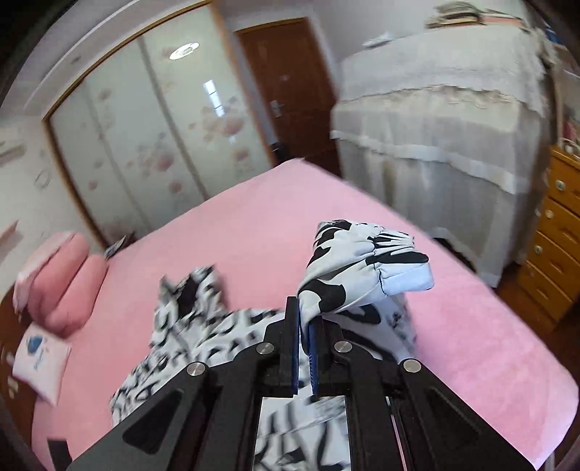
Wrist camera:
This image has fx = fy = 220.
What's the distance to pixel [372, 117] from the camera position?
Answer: about 125 cm
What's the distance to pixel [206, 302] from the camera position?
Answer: about 54 cm
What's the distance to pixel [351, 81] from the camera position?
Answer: about 140 cm
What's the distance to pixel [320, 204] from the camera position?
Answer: about 88 cm
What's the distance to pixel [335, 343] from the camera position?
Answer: about 9 cm
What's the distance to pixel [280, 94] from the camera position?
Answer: about 246 cm
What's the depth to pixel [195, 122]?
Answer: about 177 cm
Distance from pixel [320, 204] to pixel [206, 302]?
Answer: about 57 cm
